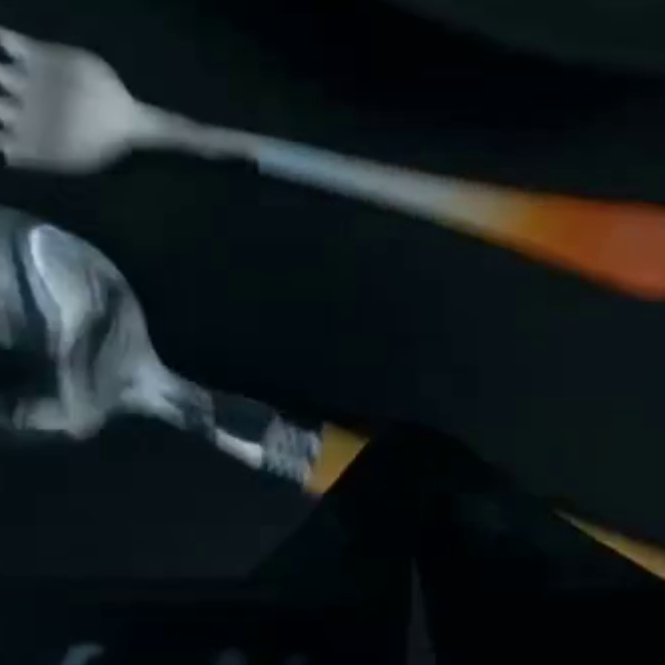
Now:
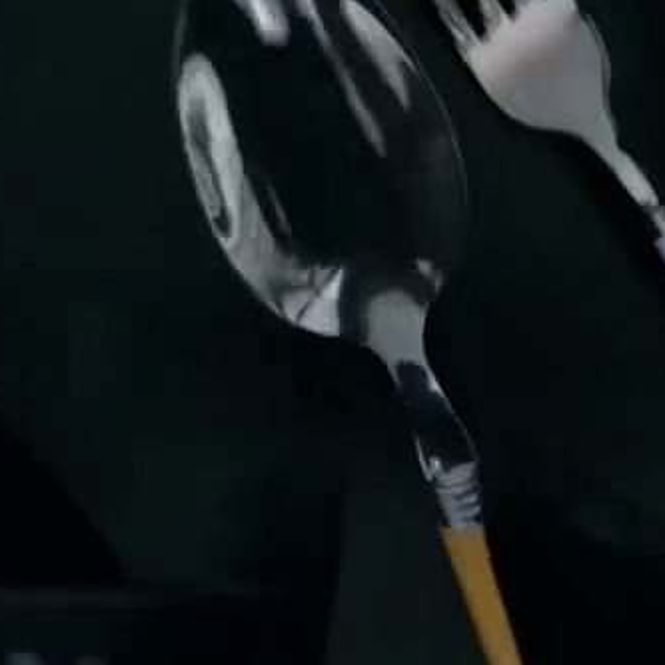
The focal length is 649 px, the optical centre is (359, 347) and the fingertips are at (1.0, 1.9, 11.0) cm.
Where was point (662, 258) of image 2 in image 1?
[274, 178]
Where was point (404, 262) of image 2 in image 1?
[99, 330]
